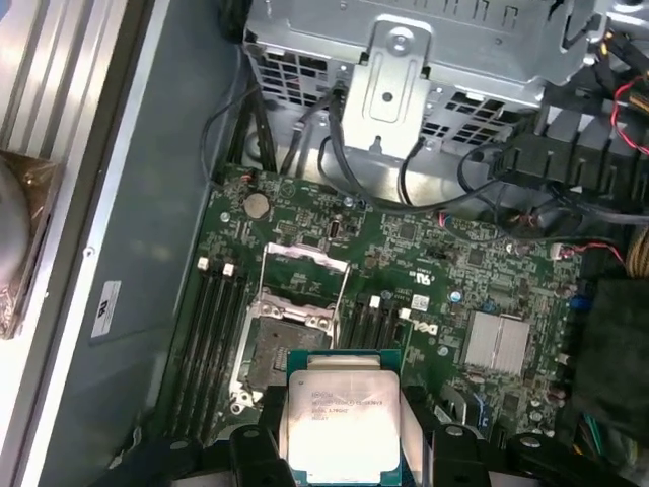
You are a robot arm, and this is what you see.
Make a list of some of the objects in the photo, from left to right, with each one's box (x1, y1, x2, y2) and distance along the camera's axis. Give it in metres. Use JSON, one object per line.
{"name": "green motherboard", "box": [157, 166, 580, 443], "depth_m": 0.308}
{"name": "black memory slot", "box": [167, 274, 216, 433], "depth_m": 0.319}
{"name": "black memory slot", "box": [173, 273, 222, 435], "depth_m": 0.320}
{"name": "black memory slot", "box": [179, 277, 232, 437], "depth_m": 0.317}
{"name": "black memory slot", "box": [199, 277, 246, 443], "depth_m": 0.320}
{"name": "black cable", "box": [199, 85, 258, 189], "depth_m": 0.289}
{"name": "silver heat sink", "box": [245, 0, 612, 159], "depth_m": 0.251}
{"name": "black cable", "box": [251, 76, 277, 172], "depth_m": 0.338}
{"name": "black cable", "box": [280, 89, 333, 176], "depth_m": 0.345}
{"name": "black memory slot", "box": [377, 306, 398, 349], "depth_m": 0.314}
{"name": "black cable", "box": [398, 137, 425, 206], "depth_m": 0.329}
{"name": "black cable", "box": [457, 143, 506, 211], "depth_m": 0.313}
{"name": "black cable", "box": [549, 185, 649, 226], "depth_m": 0.254}
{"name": "red wire", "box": [610, 77, 649, 155], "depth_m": 0.237}

